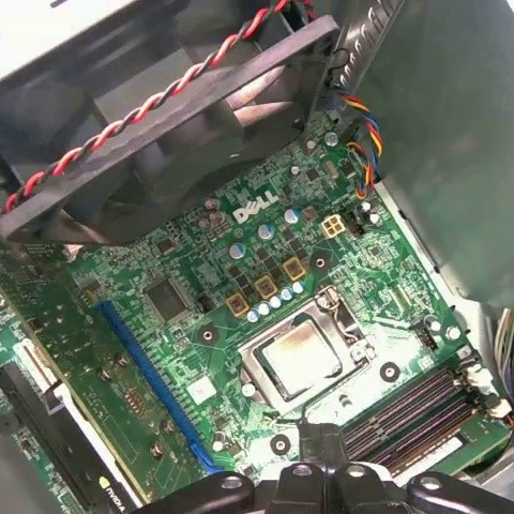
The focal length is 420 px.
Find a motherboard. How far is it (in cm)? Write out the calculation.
Pixel: (283, 305)
Edges: (12, 424), (431, 281)
Span in the image = sqrt((431 - 12)^2 + (424 - 281)^2) = 443 px
True span ≈ 24.5 cm
Depth = focal length * true span / span in the image = 420 * 24.5 / 443 = 23.2 cm
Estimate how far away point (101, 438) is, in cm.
16.5
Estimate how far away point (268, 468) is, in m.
0.243
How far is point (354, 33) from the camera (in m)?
0.177
